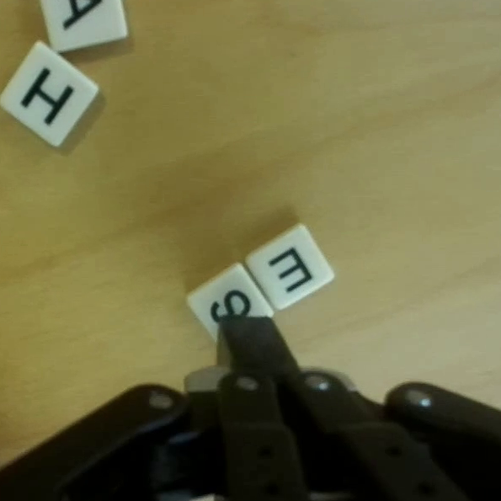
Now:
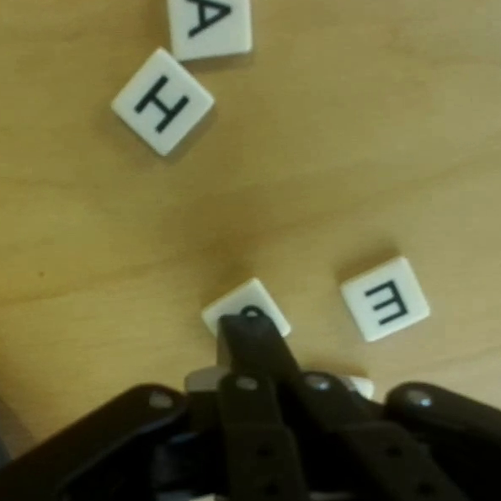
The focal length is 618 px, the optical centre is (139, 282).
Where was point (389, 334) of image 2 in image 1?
[297, 301]
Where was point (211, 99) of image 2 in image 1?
[96, 87]
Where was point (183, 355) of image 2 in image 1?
[106, 342]
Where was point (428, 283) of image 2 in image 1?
[328, 247]
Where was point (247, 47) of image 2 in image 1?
[123, 33]
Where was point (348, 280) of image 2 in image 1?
[251, 252]
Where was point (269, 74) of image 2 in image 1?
[149, 58]
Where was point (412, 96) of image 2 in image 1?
[288, 67]
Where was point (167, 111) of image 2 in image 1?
[54, 103]
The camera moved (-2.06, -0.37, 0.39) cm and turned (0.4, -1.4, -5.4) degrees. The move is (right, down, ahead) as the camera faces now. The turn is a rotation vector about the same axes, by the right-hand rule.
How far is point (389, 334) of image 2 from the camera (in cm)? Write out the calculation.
Match in image 1: (297, 301)
Lens distortion: small
With the camera's turn undone = (297, 301) rotated by (-0.4, 1.4, 5.4) degrees = (311, 321)
Disparity in x = 311 − 389 = -78 px
Pixels from centre = 311 − 139 = 172 px
Depth = (focal length × move right − pixels from centre × move ahead) ÷ disparity = (618 × (-2.06) − 172 × 0.39) ÷ (-78) = (-1273.08 − 67.08) ÷ (-78) = -1340.16 ÷ (-78) = 17.2 cm
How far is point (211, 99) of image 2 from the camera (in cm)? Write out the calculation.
Match in image 1: (96, 87)
Lens distortion: small
With the camera's turn undone = (96, 87) rotated by (-0.4, 1.4, 5.4) degrees = (129, 89)
Disparity in x = 129 − 211 = -82 px
Pixels from centre = 129 − 139 = -10 px
Depth = (focal length × move right − pixels from centre × move ahead) ÷ disparity = (618 × (-2.06) − (-10) × 0.39) ÷ (-82) = (-1273.08 − (-3.9)) ÷ (-82) = -1269.18 ÷ (-82) = 15.5 cm
